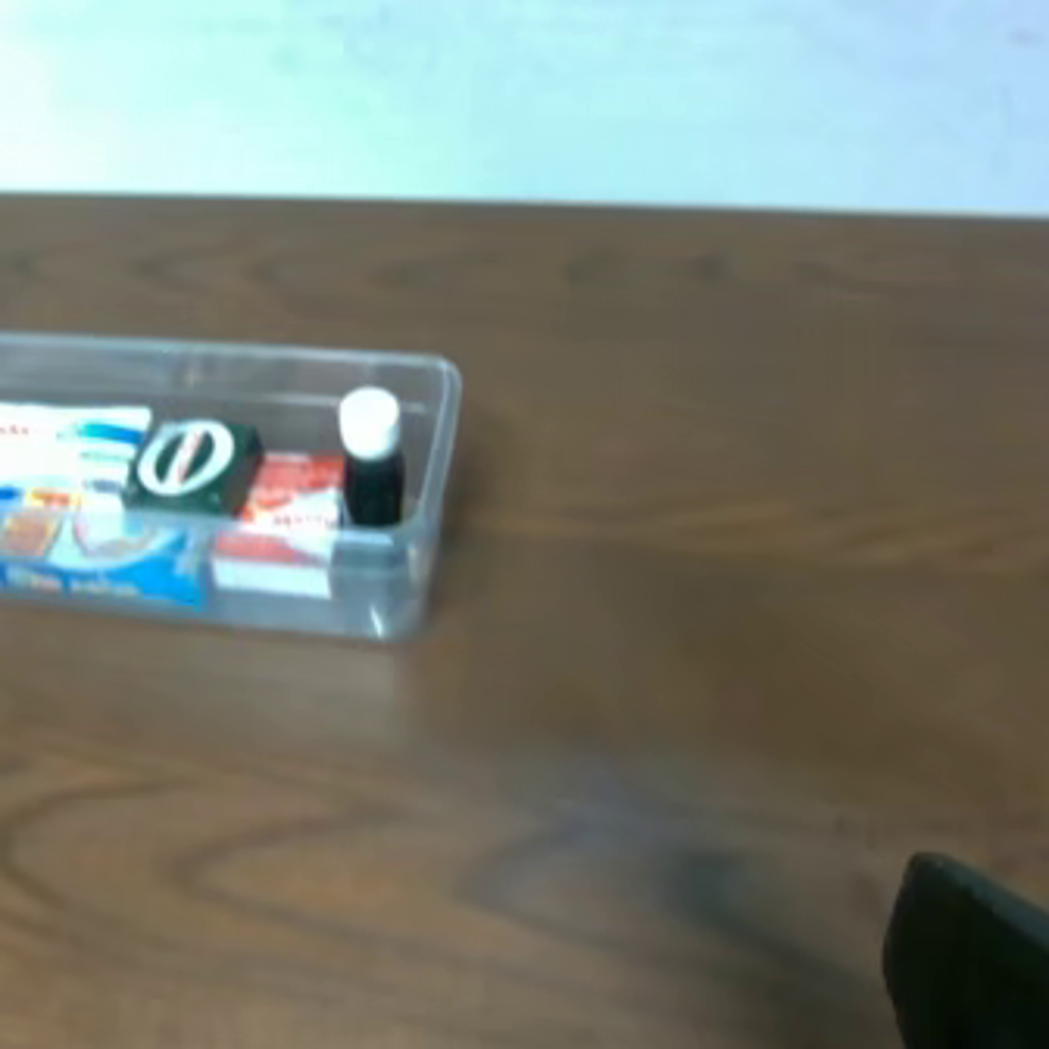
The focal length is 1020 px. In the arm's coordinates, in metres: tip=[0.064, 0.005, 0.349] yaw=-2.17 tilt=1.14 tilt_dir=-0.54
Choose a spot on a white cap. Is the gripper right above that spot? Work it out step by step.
White cap: pixel (369, 410)
Going straight down, the gripper lands: below the image
Error right in the image ≈ -0.039 m
Error up in the image ≈ 0.343 m
Image right, in the arm's axes = (cos(yaw), sin(yaw)) = (cos(-2.17), sin(-2.17)) = (-0.564, -0.826)
Image up, in the arm's axes = (-sin(yaw), cos(yaw)) = (0.826, -0.564)
Move = error right * image right + error up * image up = -0.039 * (-0.564, -0.826) + 0.343 * (0.826, -0.564) = (0.305, -0.161) m
New position = tip + move = (0.064, 0.005) + (0.305, -0.161) = (0.369, -0.156) m
Distance to move = sqrt(0.305^2 + (-0.161)^2) = 0.345 m
Lined up (within 0.02 m)? 0.345 >= 0.02, so no
